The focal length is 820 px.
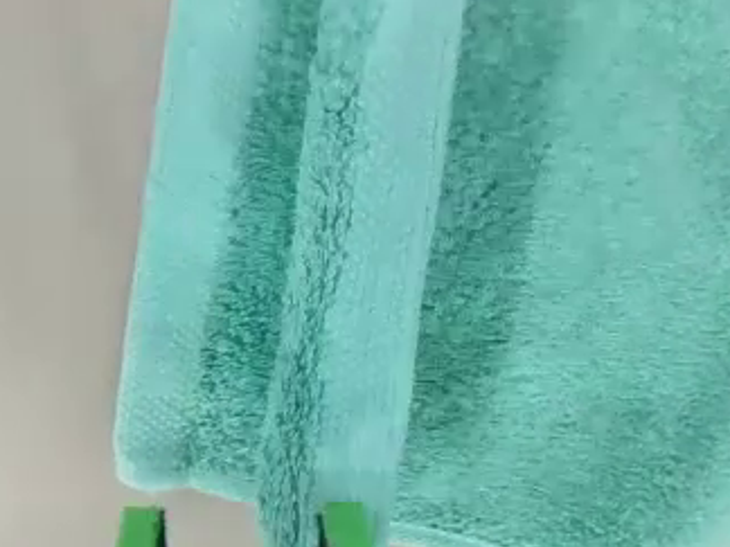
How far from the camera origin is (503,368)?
7.41 inches

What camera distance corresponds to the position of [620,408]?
190 mm

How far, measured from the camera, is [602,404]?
0.190 metres

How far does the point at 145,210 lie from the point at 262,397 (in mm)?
51

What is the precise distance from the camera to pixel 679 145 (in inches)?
6.86

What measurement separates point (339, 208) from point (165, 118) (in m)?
0.042

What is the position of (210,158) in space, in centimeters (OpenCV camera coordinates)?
(-3.3, -2.5, 17.3)

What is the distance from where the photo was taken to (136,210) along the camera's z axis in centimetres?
18.1

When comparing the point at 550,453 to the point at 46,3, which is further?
the point at 550,453

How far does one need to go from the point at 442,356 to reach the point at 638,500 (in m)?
0.064

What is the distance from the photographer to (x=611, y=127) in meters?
0.173

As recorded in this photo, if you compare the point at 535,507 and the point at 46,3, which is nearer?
the point at 46,3

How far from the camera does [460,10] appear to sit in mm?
160

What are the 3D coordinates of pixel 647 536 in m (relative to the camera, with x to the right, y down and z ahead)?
(0.074, 0.065, 0.194)

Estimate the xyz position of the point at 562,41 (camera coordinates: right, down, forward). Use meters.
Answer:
(0.043, -0.050, 0.168)

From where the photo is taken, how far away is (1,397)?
19.3 centimetres

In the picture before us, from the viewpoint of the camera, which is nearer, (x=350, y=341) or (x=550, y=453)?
(x=350, y=341)

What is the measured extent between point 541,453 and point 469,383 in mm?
26

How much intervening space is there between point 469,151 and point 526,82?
0.020 m

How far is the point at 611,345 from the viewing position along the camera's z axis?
18.6 cm
